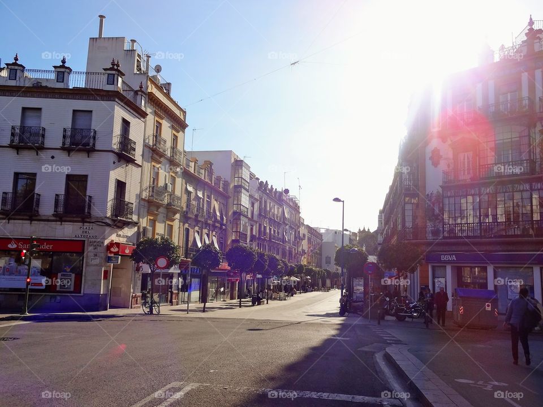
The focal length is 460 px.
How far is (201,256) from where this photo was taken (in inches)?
1276

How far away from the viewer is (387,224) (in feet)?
211

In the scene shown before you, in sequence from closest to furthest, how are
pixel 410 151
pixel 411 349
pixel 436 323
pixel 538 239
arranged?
pixel 411 349 → pixel 436 323 → pixel 538 239 → pixel 410 151

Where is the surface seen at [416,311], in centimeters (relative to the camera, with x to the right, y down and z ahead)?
(774, 577, 2478)

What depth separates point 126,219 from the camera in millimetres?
27344

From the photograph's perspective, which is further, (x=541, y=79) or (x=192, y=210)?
(x=192, y=210)

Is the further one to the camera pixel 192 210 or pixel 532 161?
pixel 192 210

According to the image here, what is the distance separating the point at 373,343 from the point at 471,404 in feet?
25.9

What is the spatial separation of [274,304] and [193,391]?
113 ft

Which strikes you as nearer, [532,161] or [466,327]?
[466,327]

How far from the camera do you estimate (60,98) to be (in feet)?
85.8

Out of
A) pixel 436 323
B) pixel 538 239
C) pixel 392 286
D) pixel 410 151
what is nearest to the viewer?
pixel 436 323

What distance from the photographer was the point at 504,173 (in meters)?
29.0

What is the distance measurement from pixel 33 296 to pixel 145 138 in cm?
1165

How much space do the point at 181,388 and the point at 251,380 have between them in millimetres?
1293

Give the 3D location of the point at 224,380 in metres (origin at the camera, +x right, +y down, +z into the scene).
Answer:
(-0.78, 2.93, 7.67)

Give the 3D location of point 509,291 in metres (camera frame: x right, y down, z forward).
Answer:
(14.81, 5.48, 28.81)

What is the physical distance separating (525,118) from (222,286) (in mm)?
29938

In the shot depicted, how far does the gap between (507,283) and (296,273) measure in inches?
1607

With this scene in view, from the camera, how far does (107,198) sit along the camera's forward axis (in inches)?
1024

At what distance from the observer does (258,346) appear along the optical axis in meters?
12.0

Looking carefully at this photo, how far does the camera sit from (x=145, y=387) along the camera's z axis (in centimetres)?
702

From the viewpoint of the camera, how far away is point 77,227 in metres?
25.4
